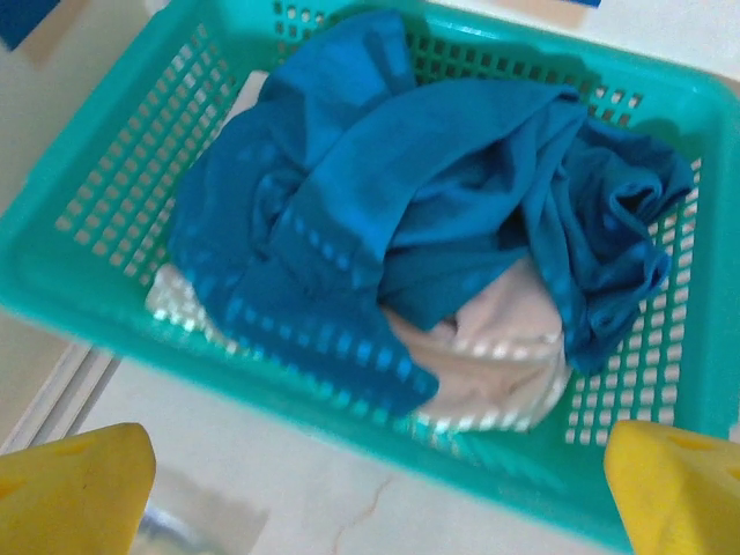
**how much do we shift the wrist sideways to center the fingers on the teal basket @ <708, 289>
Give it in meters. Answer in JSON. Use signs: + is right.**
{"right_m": 0.157}

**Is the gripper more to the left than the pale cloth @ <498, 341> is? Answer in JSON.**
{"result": true}

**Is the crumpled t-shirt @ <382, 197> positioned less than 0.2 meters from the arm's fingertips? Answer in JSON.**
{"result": true}

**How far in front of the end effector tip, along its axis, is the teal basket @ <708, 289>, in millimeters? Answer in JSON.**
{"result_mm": 121}

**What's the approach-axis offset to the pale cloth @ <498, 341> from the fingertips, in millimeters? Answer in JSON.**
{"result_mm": 148}

